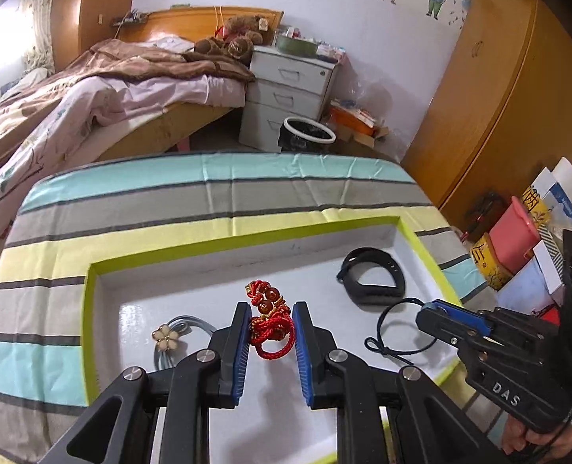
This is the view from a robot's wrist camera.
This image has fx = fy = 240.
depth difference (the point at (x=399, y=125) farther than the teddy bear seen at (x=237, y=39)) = 50.7 centimetres.
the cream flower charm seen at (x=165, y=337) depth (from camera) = 12.3 centimetres.
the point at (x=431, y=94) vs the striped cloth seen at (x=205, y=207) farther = The point at (x=431, y=94).
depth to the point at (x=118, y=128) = 52.7 centimetres.
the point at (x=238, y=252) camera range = 17.6 centimetres.
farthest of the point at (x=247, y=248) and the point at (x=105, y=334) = The point at (x=247, y=248).
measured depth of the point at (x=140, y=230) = 18.8 centimetres.
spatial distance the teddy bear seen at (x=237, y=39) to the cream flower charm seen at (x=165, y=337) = 125.7 centimetres.
